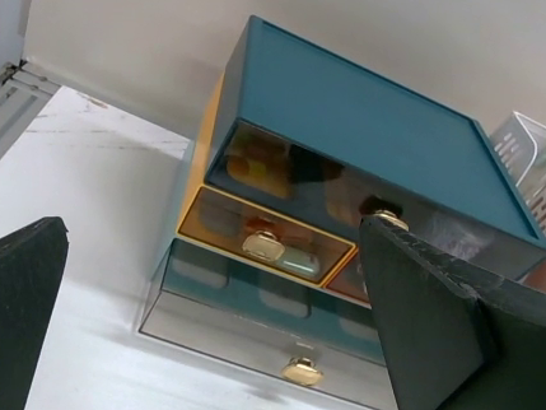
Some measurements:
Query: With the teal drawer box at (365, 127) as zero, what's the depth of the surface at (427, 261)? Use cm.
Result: -38.9 cm.
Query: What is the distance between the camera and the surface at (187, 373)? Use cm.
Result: 48.5 cm.
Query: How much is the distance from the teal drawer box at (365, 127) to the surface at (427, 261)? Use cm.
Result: 40.3 cm.
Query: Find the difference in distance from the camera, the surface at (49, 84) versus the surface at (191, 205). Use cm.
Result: 23.5 cm.
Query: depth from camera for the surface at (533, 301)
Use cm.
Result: 8.7 cm.
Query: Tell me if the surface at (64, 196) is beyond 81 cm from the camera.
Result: Nope.
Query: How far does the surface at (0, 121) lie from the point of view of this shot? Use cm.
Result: 60.7 cm.
